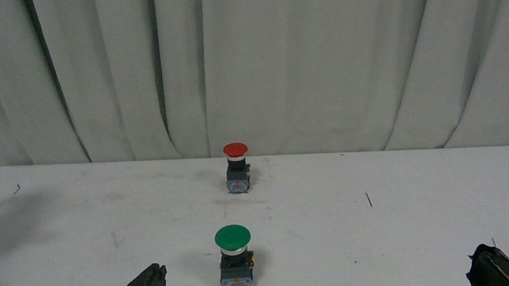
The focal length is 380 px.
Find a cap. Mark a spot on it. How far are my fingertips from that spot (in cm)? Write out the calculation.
Where the fingertips would meet: at (303, 265), depth ≈ 10.0 cm
Cap: at (231, 238), depth ≈ 39.9 cm
Ahead = object depth - fingertip depth = 39.9 - 10.0 = 29.9 cm
Right of the fingertips ≈ -5.2 cm
Down from the fingertips ≈ 3.8 cm
Straight-line distance = sqrt(ahead^2 + right^2 + down^2) = sqrt(29.9^2 + (-5.2)^2 + 3.8^2) = 30.6 cm
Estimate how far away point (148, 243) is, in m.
0.515
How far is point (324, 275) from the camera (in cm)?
45.5
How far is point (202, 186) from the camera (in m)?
0.639
